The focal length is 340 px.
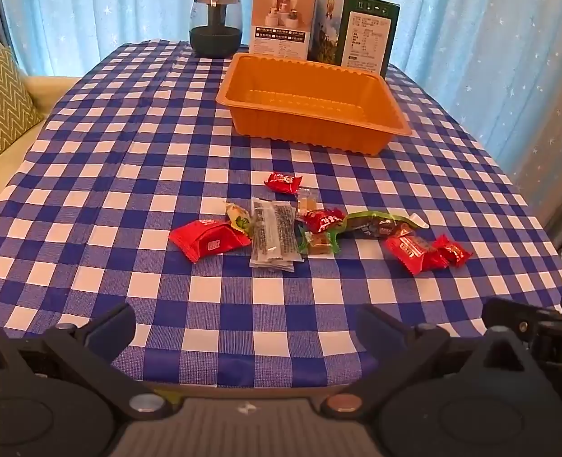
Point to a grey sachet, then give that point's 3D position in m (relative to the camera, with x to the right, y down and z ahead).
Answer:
(274, 235), at (-0.006, 0.006, 0.327)

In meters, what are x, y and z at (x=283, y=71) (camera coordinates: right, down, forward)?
(0.009, -0.285, 0.567)

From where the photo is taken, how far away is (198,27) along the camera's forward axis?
693mm

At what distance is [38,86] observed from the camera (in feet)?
3.237

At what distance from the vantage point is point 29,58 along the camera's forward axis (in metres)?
1.032

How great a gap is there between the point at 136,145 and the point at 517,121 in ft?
4.045

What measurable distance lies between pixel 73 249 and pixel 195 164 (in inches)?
7.53

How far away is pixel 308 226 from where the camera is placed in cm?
36.1

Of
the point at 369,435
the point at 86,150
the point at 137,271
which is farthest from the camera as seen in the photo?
the point at 86,150

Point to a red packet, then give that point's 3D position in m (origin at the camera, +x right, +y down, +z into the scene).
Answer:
[208,244], at (-0.068, 0.015, 0.314)

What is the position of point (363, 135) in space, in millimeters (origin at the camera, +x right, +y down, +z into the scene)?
(119, -131, 458)

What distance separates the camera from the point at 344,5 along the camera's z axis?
55.4 cm

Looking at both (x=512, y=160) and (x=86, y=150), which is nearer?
(x=86, y=150)

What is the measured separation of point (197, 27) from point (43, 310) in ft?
2.363

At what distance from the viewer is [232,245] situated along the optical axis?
0.329 m

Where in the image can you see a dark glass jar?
(215, 25)

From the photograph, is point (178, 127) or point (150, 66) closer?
point (178, 127)

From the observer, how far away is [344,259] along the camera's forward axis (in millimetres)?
346

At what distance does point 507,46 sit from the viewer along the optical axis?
2.519 ft

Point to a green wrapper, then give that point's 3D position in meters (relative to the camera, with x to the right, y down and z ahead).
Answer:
(377, 223), at (0.105, -0.005, 0.357)

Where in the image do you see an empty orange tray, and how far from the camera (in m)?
[312,74], 0.571 m

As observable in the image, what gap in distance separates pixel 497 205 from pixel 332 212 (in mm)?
313

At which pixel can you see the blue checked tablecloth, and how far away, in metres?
(165, 156), 0.427 metres
